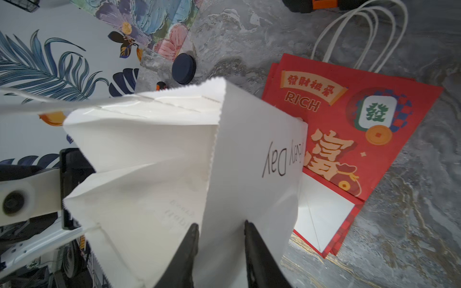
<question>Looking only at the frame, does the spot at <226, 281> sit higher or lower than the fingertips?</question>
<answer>lower</answer>
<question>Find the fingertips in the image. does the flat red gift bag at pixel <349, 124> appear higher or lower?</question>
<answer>higher</answer>
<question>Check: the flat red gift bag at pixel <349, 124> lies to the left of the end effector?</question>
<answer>no</answer>
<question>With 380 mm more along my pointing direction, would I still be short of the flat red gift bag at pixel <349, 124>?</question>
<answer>no</answer>
